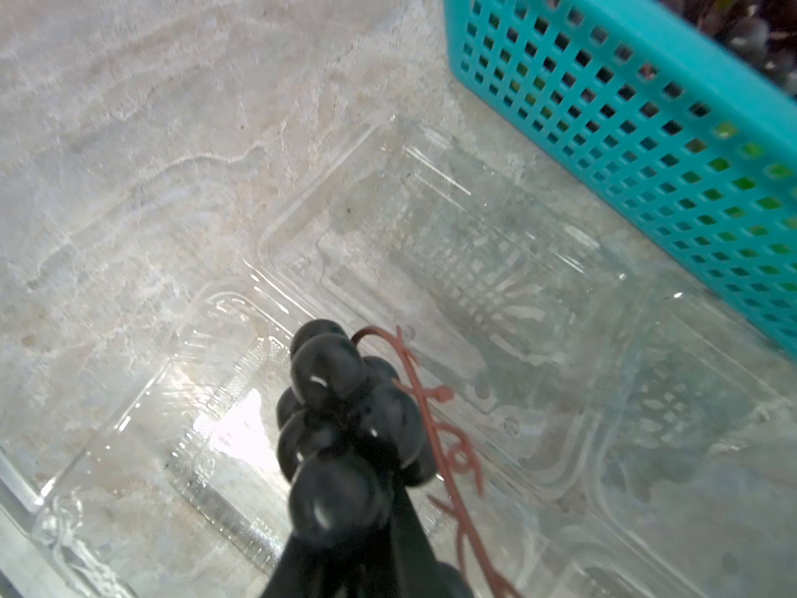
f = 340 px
Operator: can u tell if the teal basket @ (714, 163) is left or right of gripper
Robot: right
Operator: I'd like to know the vertical offset, gripper frame, from my fingers' line to the teal basket.
Robot: up: 7.2 cm
Operator: How much does the wrist need to advance for the fingertips to be even with the teal basket?
Robot: ~9.0 cm
